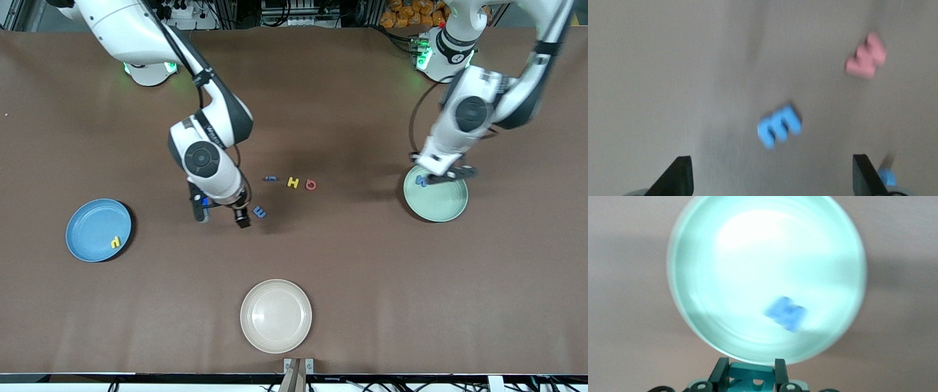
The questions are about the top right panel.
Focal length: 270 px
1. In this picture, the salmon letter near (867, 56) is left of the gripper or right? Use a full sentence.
Relative to the end effector, the salmon letter near (867, 56) falls on the right.
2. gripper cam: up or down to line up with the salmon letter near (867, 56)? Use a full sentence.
As shown by the wrist cam, the gripper reaches the salmon letter near (867, 56) in aim by moving up.
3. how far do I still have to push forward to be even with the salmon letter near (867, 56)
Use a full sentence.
The forward distance from the fingertips along the gripper's axis to the salmon letter near (867, 56) is 2.8 inches.
